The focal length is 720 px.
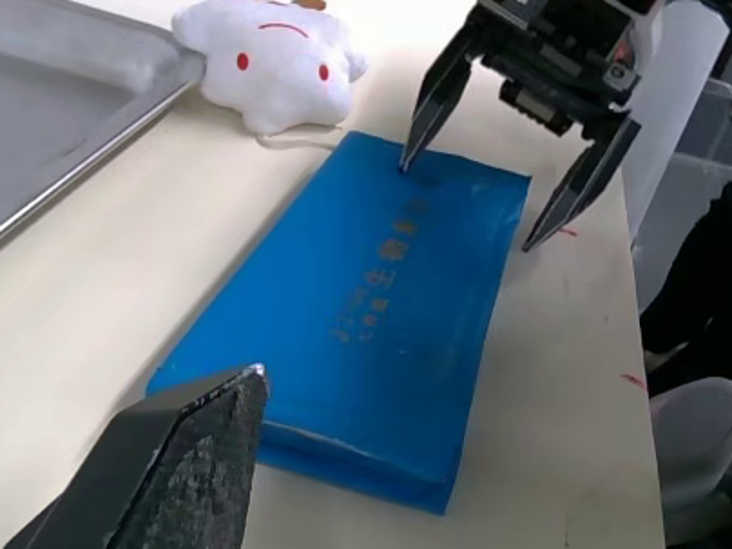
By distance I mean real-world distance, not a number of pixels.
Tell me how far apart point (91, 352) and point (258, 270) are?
57 mm

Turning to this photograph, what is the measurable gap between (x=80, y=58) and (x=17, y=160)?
0.317ft

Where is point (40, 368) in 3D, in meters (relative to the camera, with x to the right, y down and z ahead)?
(-0.093, 0.028, 0.214)

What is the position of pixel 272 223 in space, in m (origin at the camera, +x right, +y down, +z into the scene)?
(-0.036, -0.020, 0.290)

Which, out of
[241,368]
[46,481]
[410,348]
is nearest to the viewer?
[241,368]

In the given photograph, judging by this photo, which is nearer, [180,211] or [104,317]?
[104,317]

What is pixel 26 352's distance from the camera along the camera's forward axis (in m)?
0.219

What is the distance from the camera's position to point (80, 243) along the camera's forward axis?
0.263 metres

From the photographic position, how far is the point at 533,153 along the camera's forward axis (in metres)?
0.380

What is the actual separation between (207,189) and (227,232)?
3.3cm

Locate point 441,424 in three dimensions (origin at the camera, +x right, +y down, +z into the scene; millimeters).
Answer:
(21, 43, 198)

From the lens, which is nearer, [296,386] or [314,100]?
[296,386]

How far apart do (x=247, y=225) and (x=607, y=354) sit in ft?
0.484

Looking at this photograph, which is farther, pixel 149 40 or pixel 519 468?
pixel 149 40

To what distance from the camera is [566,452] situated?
216 mm

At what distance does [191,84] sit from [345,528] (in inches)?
9.34

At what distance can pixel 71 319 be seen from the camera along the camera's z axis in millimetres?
232

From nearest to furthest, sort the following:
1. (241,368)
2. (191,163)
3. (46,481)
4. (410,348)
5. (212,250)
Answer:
1. (241,368)
2. (46,481)
3. (410,348)
4. (212,250)
5. (191,163)

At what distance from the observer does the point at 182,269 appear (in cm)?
26.0

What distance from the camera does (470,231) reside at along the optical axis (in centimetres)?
27.9

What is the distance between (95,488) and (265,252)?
0.619ft

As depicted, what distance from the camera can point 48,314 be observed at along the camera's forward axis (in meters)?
0.232

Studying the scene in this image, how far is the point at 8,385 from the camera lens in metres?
0.208
